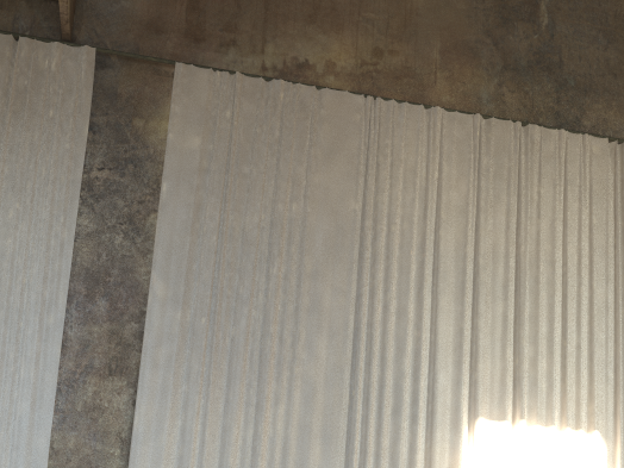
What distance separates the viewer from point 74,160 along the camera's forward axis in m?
13.4

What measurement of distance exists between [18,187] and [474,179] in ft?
19.0

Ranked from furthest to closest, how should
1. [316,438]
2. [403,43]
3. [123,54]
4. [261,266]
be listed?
[403,43] > [123,54] > [261,266] > [316,438]

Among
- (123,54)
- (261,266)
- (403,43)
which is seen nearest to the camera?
(261,266)

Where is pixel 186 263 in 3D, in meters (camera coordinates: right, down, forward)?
(-1.53, 0.37, 13.05)

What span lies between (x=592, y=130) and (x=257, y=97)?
4734 mm

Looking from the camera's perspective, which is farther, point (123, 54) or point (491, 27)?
point (491, 27)

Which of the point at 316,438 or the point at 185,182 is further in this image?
the point at 185,182

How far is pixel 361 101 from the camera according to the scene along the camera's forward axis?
14449 millimetres

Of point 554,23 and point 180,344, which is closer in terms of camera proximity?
point 180,344

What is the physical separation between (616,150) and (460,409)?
4531 millimetres

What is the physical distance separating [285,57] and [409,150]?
81.0 inches

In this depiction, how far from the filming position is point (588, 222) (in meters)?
14.4

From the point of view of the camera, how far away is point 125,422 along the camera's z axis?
12292mm

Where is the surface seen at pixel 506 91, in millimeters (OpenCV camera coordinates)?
(2708, -1933, 15162)

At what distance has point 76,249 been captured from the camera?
42.9 feet

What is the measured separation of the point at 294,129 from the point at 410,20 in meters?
2.52

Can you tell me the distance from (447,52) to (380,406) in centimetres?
526

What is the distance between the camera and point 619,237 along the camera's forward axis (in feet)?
46.9

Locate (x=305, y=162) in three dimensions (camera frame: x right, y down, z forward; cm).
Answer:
(-8, -88, 1396)

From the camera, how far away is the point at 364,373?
13.0 metres

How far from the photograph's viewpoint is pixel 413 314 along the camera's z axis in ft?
43.9

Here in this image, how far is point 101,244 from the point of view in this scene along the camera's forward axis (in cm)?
1316
